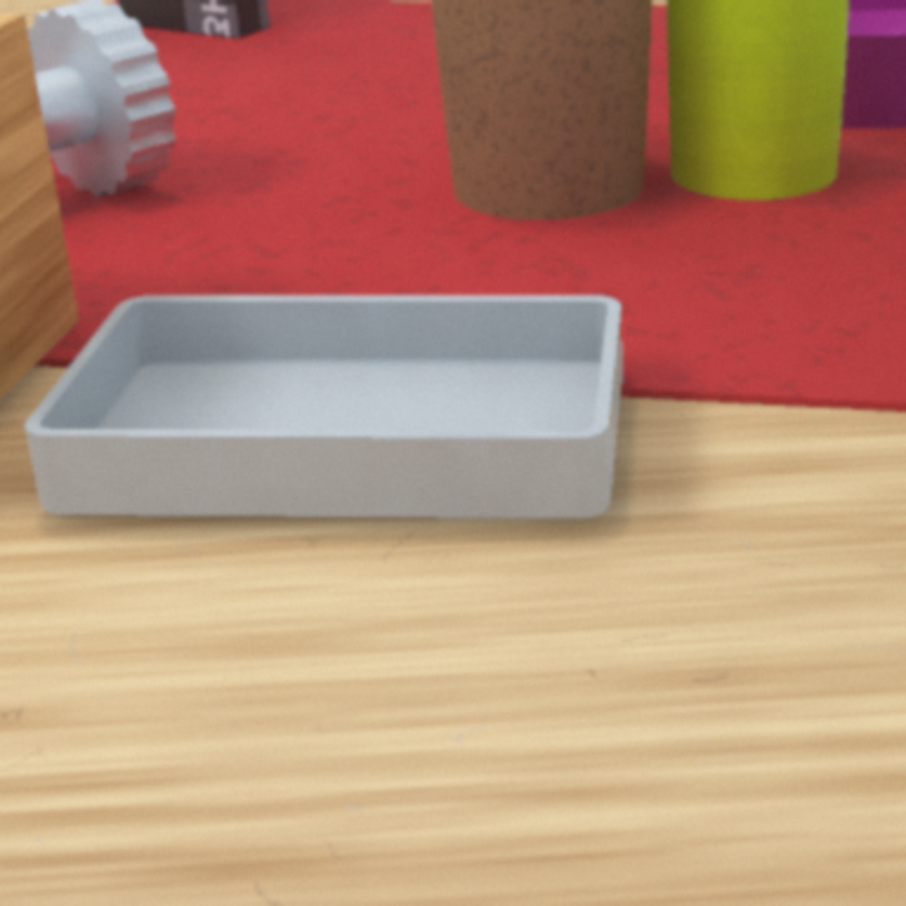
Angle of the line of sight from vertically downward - 63 degrees
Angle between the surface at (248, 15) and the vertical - 1 degree
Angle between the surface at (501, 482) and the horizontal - 90 degrees
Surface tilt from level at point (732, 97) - 89 degrees
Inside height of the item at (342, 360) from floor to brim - 1.3 centimeters
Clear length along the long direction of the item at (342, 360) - 9.4 centimeters
